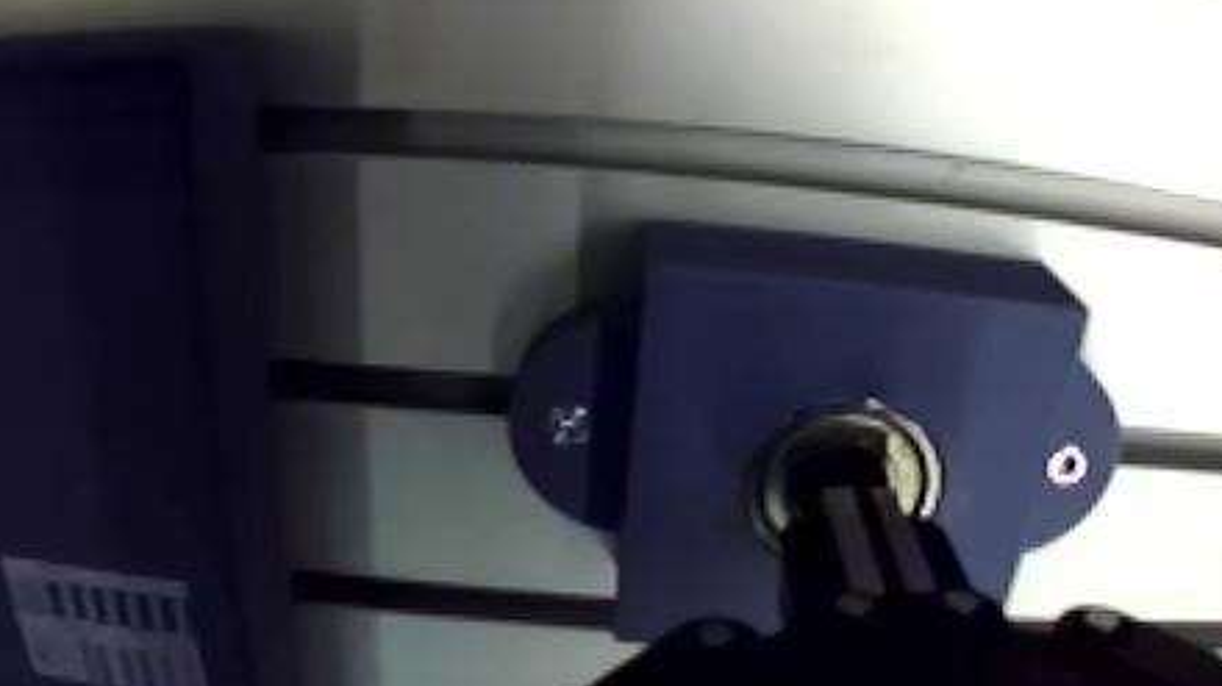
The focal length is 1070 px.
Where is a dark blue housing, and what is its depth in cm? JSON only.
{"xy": [720, 354], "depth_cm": 17.5}
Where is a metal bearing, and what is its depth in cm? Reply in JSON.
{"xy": [892, 442], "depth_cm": 17.9}
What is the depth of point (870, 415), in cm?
17.8
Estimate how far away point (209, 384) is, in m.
0.191
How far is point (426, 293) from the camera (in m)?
0.192
